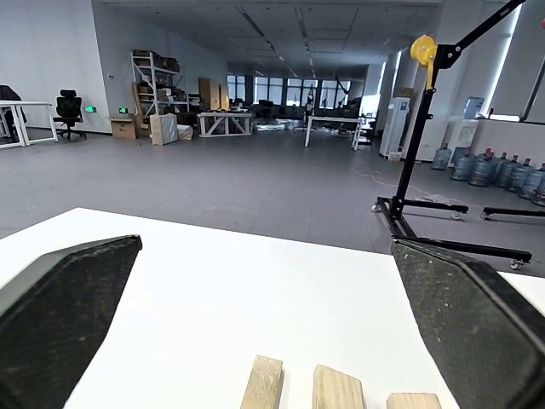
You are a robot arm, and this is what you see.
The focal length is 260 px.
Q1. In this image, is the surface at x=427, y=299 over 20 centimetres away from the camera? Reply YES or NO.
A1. NO

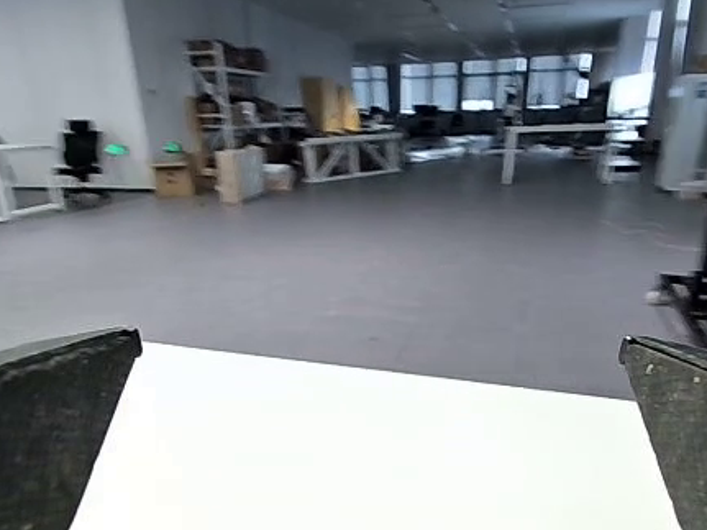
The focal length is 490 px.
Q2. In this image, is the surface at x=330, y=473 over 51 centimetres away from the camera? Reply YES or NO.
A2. NO

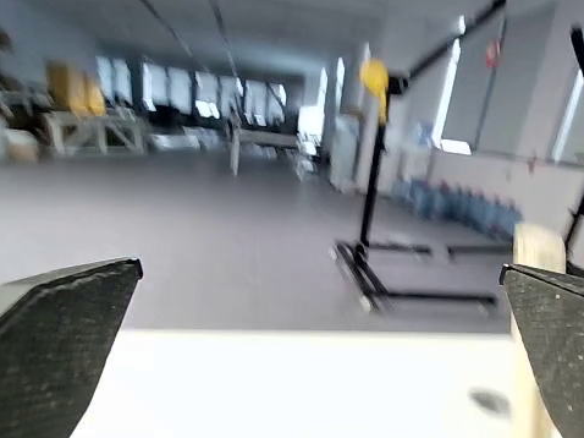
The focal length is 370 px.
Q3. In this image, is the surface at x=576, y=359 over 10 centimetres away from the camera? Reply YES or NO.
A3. NO

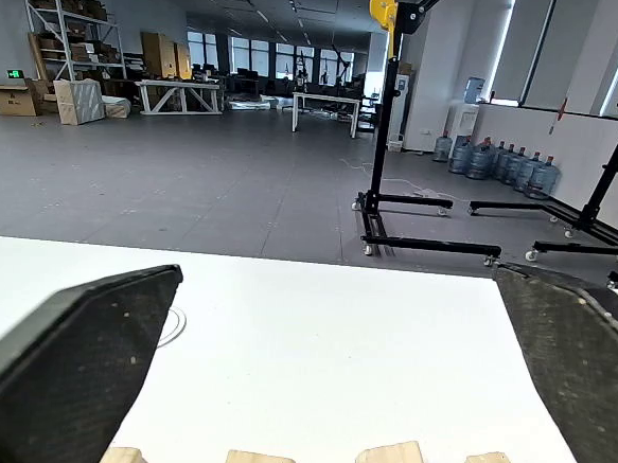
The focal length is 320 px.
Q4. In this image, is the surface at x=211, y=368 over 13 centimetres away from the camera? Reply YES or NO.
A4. YES

